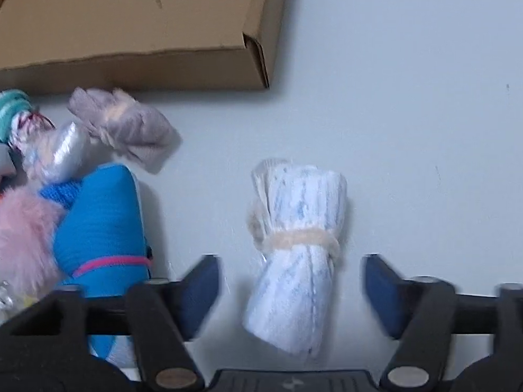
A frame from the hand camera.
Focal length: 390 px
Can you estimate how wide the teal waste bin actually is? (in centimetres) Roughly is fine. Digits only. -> not visible
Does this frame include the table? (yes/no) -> yes
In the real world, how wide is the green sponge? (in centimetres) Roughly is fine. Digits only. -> not visible
